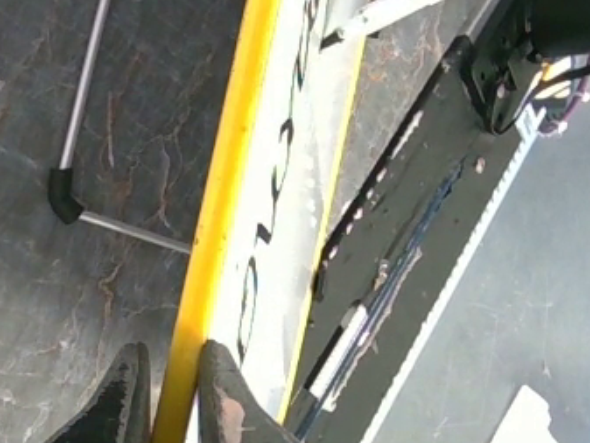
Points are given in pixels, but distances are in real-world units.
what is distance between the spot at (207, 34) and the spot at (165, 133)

2.3in.

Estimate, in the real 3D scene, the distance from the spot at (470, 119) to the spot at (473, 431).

9.8in.

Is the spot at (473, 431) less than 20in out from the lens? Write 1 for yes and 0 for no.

0

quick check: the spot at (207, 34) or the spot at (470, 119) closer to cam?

The spot at (207, 34).

